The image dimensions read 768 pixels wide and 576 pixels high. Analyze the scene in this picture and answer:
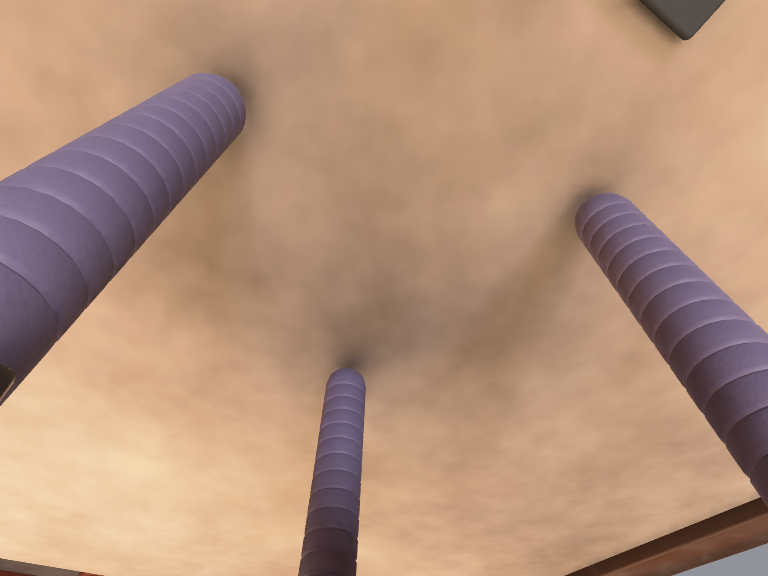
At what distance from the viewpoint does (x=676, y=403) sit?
7.85 inches

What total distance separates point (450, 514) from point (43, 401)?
246mm

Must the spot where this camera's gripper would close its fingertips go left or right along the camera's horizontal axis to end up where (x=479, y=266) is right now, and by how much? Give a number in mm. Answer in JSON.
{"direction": "right", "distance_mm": 33}

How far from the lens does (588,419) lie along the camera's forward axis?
0.682ft

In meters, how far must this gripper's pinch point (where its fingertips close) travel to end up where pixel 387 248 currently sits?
0.004

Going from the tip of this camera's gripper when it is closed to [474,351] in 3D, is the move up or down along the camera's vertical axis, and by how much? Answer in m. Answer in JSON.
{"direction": "down", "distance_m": 0.041}

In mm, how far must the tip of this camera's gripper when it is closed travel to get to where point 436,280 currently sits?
24

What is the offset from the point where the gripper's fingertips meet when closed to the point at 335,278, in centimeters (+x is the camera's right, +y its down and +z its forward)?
(-2.0, 1.0, 1.2)

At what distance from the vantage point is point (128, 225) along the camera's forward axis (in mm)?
58

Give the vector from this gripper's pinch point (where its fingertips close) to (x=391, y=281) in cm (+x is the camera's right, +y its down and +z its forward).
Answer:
(0.1, 1.1, 1.3)

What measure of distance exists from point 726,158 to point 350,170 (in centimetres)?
11.4

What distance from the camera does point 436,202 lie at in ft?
0.44

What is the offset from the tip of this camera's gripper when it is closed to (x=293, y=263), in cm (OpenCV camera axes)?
(-3.5, 0.4, 0.8)

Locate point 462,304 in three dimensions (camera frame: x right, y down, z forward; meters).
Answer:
(0.031, 0.006, 0.161)

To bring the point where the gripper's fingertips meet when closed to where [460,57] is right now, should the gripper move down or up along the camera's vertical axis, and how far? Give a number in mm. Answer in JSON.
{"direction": "up", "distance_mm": 48}

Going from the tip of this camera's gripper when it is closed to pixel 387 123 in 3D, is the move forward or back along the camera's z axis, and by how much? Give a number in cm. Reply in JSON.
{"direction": "back", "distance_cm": 2.2}

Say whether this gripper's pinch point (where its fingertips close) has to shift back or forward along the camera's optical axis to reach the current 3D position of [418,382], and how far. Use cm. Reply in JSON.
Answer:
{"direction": "forward", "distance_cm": 5.0}

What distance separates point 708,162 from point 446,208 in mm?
80

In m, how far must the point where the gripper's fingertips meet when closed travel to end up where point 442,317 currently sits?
0.04

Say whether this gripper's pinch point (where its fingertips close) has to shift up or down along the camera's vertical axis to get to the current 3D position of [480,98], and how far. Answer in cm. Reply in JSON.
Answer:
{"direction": "up", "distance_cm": 4.0}
